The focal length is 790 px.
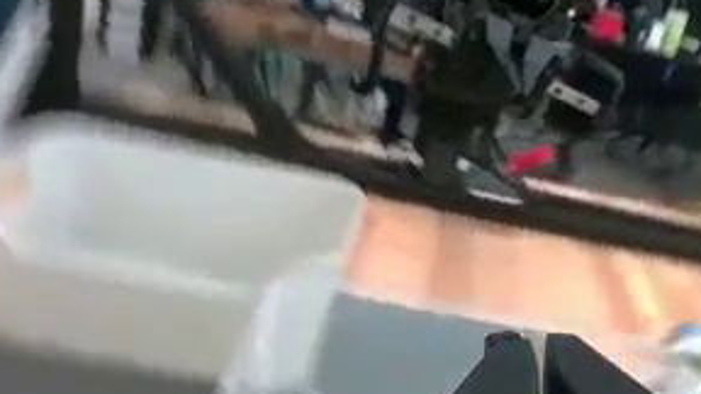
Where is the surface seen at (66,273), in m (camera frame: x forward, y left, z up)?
(0.402, 0.133, -0.037)

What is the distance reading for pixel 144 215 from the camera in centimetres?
53.1

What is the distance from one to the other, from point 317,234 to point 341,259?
99mm

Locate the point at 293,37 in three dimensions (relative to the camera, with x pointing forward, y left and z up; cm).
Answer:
(176.5, 11.4, 34.0)

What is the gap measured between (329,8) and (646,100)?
3.214m

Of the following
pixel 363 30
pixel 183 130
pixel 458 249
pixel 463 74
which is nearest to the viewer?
pixel 463 74

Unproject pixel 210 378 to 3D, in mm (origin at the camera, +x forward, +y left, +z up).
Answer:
(417, 70, -93)

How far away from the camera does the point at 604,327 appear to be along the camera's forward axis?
566 millimetres

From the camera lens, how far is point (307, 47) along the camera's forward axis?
1.763m

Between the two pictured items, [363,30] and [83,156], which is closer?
[83,156]

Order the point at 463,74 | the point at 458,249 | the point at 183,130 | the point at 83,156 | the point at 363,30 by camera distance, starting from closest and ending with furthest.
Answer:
the point at 83,156 < the point at 463,74 < the point at 458,249 < the point at 183,130 < the point at 363,30

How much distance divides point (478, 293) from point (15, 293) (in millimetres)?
312

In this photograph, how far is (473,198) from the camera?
0.754 meters

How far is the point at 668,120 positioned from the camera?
15.009 feet

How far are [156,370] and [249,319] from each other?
59 millimetres

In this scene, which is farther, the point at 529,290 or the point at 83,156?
the point at 529,290

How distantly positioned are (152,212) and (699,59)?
453.5 centimetres

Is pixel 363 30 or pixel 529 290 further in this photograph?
pixel 363 30

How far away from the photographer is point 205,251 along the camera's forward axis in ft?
1.746

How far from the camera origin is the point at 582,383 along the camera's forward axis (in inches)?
3.30

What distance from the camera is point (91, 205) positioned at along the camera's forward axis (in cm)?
53.2

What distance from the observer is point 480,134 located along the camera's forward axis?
2.543ft

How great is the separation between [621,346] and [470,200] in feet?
0.823
